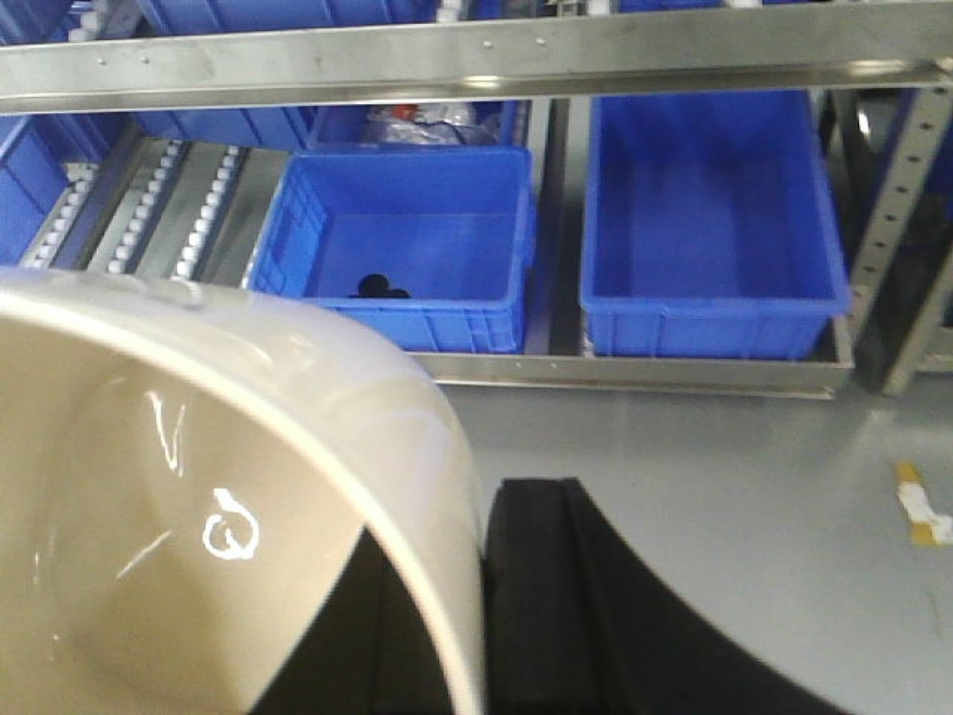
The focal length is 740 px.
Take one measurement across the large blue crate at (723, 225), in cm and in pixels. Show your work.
Real size ≈ 33.6 cm
Opposite edges: (585, 225), (834, 225)
Size in pixels = 834 - 585 = 249 px
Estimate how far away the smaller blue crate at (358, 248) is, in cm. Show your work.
Real size ≈ 43.4 cm
Opposite edges: (261, 248), (526, 250)
Size in pixels = √((526 - 261)² + (250 - 248)²) = 265 px
Depth = focal length · real size / size in pixels = 740 · 43.4 / 265 = 121.2 cm
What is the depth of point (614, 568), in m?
0.09
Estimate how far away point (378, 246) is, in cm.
132.2
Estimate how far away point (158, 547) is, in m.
0.16
